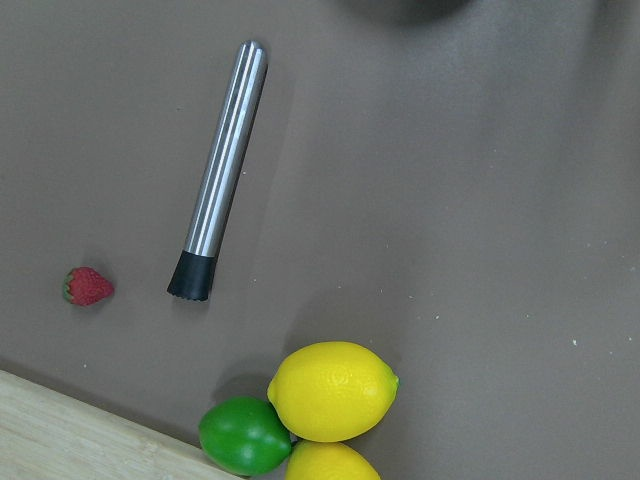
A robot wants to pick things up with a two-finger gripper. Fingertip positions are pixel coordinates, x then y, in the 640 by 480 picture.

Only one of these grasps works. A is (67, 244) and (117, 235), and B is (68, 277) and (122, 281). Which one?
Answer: B

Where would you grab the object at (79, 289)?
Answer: [[92, 254], [99, 314]]

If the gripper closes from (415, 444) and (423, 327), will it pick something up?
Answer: No

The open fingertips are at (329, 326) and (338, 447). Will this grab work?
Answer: Yes

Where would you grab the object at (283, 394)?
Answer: [[330, 328], [334, 445]]

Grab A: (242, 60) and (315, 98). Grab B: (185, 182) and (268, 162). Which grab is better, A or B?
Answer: B

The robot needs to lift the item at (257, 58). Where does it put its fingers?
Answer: [[199, 165], [251, 180]]

